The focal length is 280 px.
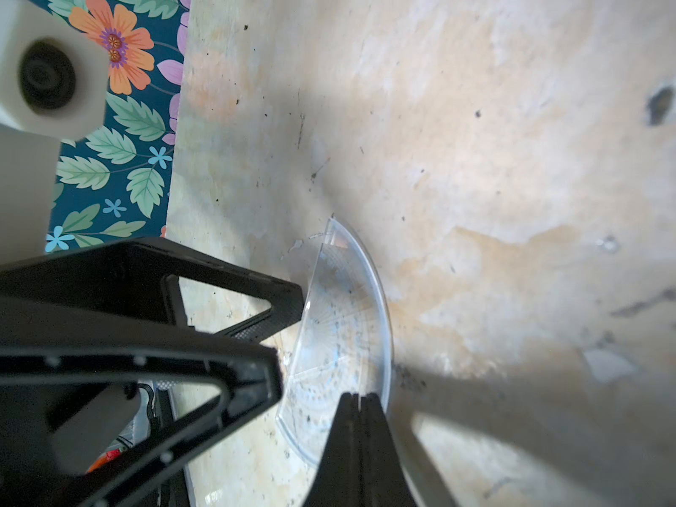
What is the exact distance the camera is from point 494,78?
0.06 metres

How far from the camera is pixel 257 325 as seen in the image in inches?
4.89

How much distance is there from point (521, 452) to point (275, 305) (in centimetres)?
9.2

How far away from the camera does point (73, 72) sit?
0.294 feet

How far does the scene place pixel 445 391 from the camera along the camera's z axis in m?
0.07

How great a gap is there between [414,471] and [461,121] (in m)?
0.09

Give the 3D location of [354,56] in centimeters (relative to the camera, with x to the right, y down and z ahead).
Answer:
(0.6, -6.7, 10.2)

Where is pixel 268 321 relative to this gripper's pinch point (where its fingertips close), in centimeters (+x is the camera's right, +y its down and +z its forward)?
(-3.6, -2.2, 2.7)

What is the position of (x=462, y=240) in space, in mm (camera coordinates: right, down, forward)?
(32, -3, 70)

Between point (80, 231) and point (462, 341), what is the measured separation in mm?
611

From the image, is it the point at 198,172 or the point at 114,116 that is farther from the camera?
the point at 114,116

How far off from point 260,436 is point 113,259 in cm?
11.1

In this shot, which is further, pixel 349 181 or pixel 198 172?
pixel 198 172

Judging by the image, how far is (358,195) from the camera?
0.327 feet

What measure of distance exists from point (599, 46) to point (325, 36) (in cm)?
9.8

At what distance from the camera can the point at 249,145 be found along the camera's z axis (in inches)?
6.90

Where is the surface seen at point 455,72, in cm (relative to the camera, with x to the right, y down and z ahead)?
(3.1, -4.5, 7.2)

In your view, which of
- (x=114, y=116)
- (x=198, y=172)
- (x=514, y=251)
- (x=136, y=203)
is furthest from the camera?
(x=136, y=203)

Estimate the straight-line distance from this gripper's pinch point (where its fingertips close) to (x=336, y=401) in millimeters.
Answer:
13

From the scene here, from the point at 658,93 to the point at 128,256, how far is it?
154 millimetres

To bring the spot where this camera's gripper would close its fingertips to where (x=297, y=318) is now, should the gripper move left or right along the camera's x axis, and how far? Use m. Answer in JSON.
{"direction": "left", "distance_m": 0.024}

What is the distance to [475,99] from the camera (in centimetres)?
6.8

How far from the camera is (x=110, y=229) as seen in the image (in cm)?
50.1

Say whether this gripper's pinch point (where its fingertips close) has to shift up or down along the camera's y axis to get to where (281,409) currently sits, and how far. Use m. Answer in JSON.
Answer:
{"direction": "down", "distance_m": 0.022}

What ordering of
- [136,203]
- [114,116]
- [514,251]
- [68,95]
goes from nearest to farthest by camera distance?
[514,251] < [68,95] < [114,116] < [136,203]

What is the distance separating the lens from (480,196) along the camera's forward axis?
0.07 meters

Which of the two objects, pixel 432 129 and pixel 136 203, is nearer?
pixel 432 129
